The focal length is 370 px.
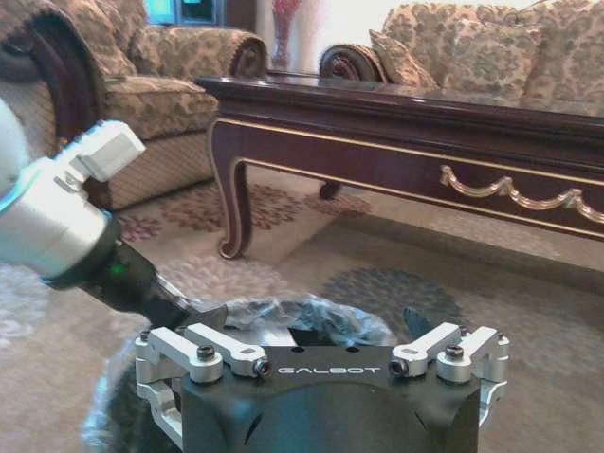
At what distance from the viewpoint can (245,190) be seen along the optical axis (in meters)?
1.045

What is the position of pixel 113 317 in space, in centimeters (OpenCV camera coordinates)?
(-42.9, 20.6, 83.5)

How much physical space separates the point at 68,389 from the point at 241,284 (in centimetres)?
45.1

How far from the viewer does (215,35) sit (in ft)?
5.358

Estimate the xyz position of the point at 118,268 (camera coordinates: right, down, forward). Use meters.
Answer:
(-0.138, 0.032, 0.278)

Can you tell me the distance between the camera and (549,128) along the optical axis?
0.627 metres

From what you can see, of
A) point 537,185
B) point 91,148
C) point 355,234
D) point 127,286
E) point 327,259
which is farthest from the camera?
point 355,234

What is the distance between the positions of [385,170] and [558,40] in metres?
1.864

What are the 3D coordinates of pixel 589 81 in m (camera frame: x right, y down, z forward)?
(1.498, -0.755, 1.944)

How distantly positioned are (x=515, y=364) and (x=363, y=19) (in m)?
2.579

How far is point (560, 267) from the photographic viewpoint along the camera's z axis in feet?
4.047

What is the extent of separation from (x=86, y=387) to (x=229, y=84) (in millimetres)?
698

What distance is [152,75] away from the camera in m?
1.751

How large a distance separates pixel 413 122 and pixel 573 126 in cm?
26.1

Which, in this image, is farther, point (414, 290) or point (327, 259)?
point (327, 259)

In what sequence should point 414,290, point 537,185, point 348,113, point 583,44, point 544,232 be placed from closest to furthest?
point 537,185, point 348,113, point 414,290, point 544,232, point 583,44

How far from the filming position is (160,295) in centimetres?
29.9

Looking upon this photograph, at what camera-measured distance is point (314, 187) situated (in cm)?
183.7

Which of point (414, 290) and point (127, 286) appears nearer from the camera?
point (127, 286)

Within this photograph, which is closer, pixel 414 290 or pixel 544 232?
pixel 414 290

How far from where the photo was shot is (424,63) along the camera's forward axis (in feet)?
7.431

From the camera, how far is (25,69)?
36.75 inches

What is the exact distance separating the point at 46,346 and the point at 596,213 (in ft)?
3.522
